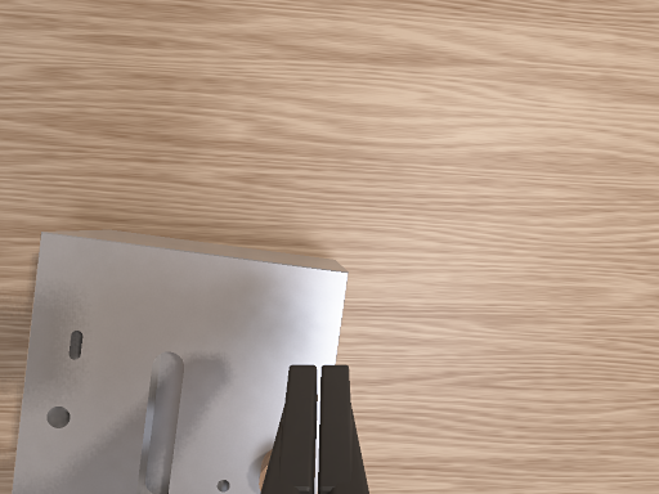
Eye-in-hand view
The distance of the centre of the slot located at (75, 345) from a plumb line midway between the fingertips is 3.7 inches.
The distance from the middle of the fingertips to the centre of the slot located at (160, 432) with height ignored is 3.1 inches.
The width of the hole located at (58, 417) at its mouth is 0.4 inches.
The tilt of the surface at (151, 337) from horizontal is 0 degrees.
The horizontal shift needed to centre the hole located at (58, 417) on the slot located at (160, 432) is 1.6 inches.
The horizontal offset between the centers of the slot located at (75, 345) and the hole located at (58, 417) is 1.2 inches.
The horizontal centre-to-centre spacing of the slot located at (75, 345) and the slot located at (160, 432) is 1.9 inches.
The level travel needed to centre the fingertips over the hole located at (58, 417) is 4.3 inches.
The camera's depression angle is 85 degrees.
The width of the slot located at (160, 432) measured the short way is 0.5 inches.
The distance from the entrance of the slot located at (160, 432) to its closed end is 0.5 inches.
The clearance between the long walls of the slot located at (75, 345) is 0.2 inches.
